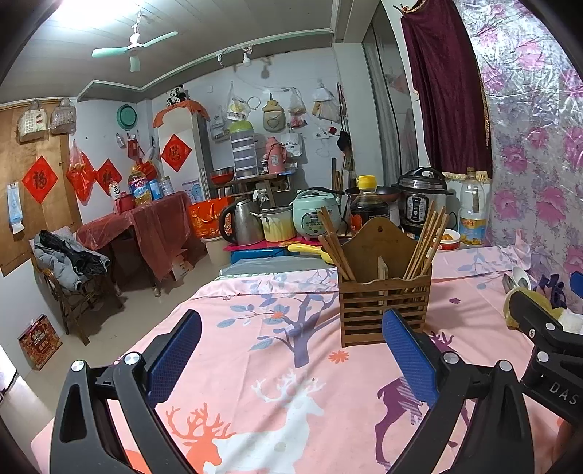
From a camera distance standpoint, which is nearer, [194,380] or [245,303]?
[194,380]

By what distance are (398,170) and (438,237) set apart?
7.066 ft

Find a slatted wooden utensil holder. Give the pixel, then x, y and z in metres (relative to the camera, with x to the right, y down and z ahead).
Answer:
(384, 302), at (0.135, 0.079, 0.303)

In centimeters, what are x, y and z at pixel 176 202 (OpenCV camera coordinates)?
(-104.8, -41.6, 181.0)

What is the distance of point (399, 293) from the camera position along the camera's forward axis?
0.30 meters

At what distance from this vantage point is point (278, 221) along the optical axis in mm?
1011

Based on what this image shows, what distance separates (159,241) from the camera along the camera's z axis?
154.6cm

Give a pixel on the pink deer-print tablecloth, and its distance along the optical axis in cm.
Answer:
(276,350), 34.3 cm

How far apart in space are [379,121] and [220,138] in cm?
174.2

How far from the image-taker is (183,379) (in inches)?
10.95

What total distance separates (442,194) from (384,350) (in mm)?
811

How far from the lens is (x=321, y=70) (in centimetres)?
184.9

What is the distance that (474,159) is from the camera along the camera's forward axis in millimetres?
539

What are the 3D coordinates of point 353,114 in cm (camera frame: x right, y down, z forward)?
(61.4, -133.7, 189.1)

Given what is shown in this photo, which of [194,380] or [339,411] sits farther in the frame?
[194,380]

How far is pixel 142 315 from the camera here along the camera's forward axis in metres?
1.37

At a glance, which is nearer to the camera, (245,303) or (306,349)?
(306,349)

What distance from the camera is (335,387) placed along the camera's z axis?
0.835 ft

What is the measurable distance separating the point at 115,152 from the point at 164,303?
1.96m
